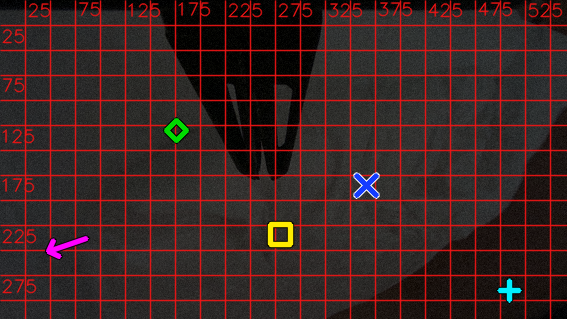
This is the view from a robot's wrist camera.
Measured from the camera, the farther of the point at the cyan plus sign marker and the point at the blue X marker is the point at the cyan plus sign marker.
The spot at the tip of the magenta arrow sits 54.0 cm from the camera.
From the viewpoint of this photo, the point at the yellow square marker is 53.9 cm away.
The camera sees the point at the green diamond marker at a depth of 50.7 cm.
